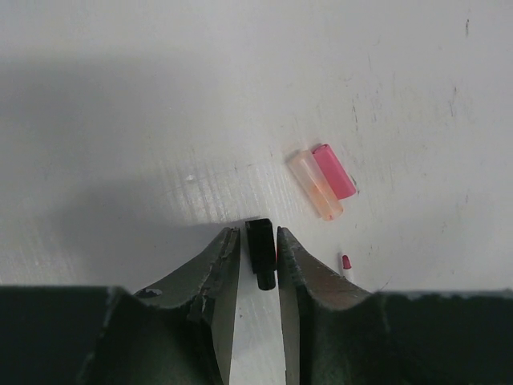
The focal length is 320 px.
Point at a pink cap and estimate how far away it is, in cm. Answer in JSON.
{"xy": [335, 174], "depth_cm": 16.1}
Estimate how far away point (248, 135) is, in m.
0.15
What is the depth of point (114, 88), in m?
0.13
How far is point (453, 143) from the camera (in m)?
0.21
